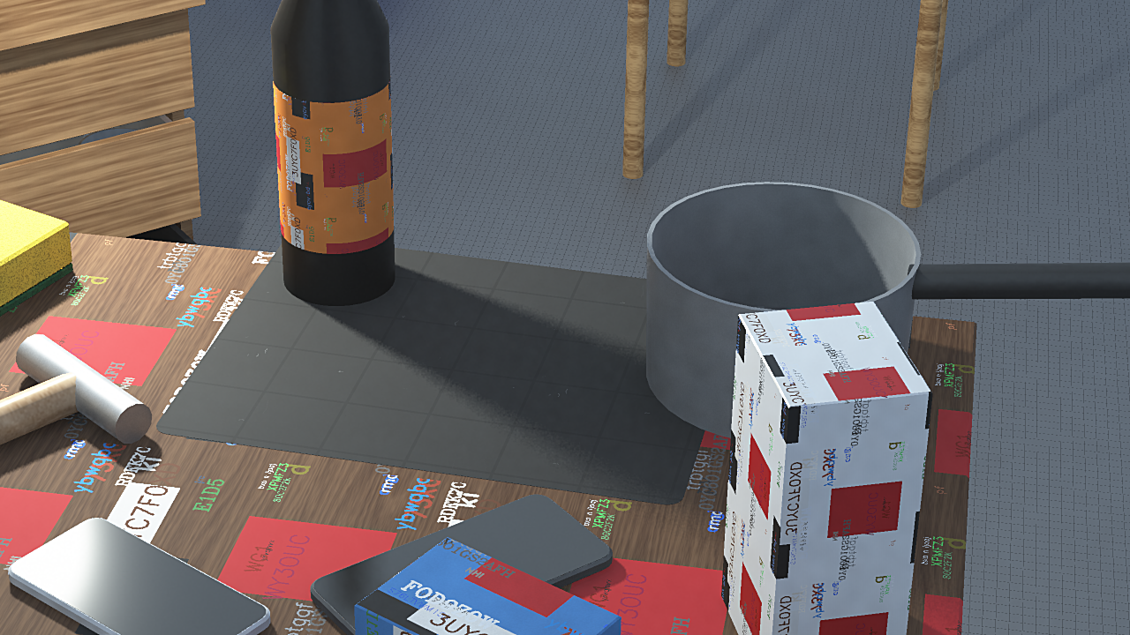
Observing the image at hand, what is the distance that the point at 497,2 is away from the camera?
148.33 inches

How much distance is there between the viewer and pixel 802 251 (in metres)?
1.568

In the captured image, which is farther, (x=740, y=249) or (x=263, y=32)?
(x=263, y=32)

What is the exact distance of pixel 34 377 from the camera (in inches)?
58.65

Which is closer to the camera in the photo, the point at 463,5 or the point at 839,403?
the point at 839,403

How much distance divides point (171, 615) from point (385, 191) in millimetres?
387

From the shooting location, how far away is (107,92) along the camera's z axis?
2.644m

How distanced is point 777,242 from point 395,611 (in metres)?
0.597

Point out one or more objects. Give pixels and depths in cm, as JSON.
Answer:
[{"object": "pot", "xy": [801, 269], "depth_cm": 157.4}, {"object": "hammer", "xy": [68, 395], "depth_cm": 145.4}]

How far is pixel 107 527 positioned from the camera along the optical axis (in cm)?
135.5

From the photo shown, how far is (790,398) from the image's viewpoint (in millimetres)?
1159

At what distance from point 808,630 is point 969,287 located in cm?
30.4

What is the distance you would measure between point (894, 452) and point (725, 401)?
0.276 metres

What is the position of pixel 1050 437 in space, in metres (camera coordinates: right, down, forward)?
(0.553, 0.136, 2.704)

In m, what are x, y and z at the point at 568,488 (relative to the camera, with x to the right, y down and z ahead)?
(0.002, 0.101, 1.410)

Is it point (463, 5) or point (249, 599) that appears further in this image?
point (463, 5)

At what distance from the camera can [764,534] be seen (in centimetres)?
121.9

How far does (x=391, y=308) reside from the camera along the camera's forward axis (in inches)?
62.60
